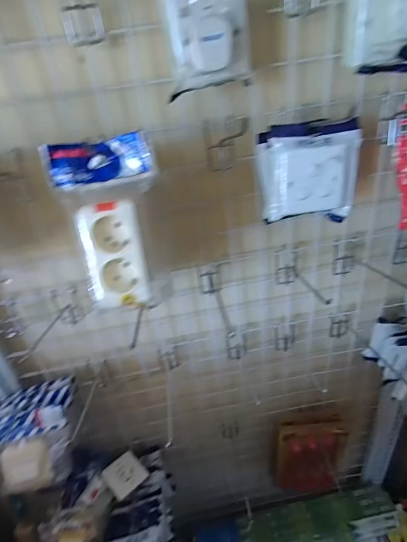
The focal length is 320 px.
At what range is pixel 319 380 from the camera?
81.8 centimetres

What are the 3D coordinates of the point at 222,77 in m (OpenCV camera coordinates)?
(0.023, -0.237, 0.396)

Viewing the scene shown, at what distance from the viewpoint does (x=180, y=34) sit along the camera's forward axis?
1.189 ft

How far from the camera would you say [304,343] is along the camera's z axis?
74.6cm

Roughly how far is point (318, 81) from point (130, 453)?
34.70 inches

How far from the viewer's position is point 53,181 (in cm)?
32.1

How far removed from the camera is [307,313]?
70.1 cm

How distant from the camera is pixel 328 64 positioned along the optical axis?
1.493 feet

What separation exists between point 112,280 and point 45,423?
40.0 cm

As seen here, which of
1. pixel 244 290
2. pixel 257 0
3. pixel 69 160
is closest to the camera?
pixel 69 160

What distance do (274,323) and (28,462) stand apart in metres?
0.535

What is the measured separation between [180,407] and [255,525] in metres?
0.561

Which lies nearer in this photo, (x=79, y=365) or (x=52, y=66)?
(x=52, y=66)

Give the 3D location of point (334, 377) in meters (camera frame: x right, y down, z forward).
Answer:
(0.333, 0.271, 0.820)

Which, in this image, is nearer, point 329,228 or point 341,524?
point 329,228

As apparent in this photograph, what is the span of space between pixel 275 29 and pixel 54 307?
56.3cm

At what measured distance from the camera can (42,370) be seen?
0.664 meters

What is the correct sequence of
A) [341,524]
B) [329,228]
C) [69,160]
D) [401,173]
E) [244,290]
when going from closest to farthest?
1. [69,160]
2. [401,173]
3. [329,228]
4. [244,290]
5. [341,524]

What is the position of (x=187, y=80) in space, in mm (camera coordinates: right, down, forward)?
(-19, -230, 389)

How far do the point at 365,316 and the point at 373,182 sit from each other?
0.307 metres

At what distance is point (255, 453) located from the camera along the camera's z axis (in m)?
1.014

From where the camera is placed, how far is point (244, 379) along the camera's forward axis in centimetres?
77.0

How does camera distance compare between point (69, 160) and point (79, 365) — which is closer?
point (69, 160)
